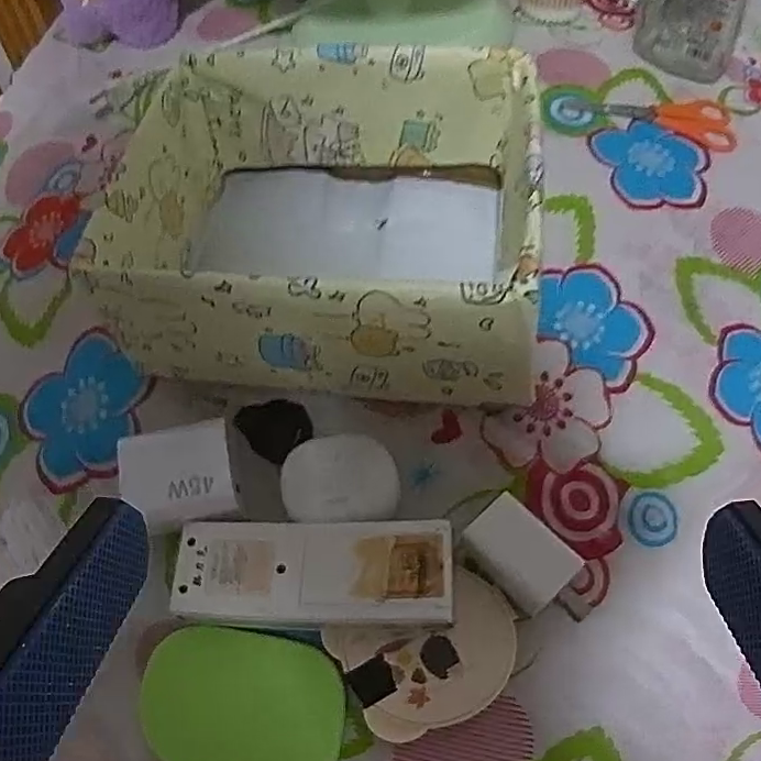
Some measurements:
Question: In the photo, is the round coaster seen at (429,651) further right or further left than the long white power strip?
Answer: right

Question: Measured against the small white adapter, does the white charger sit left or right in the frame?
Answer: left

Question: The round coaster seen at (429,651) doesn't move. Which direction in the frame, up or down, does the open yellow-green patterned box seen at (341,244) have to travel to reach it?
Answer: down

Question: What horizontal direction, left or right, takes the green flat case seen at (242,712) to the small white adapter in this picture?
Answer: right

